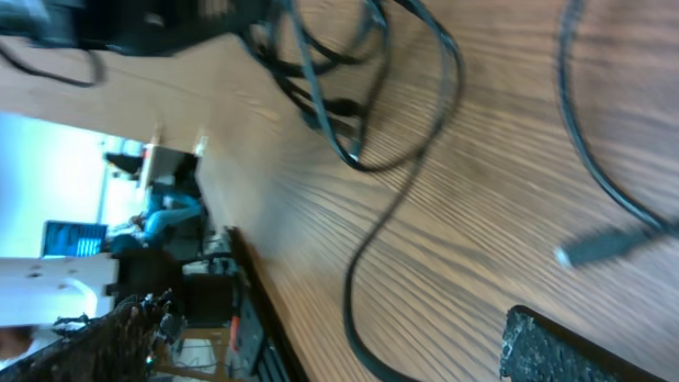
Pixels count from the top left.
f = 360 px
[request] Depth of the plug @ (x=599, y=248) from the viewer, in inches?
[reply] Looks like 6.3 in.
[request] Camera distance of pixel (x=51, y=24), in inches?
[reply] 6.8 in from the camera.
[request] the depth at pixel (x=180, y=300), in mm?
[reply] Somewhere near 398 mm.
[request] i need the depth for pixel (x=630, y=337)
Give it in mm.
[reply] Roughly 148 mm.
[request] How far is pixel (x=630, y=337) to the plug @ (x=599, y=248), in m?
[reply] About 0.037 m.
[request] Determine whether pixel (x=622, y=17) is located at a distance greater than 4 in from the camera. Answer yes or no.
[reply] Yes.
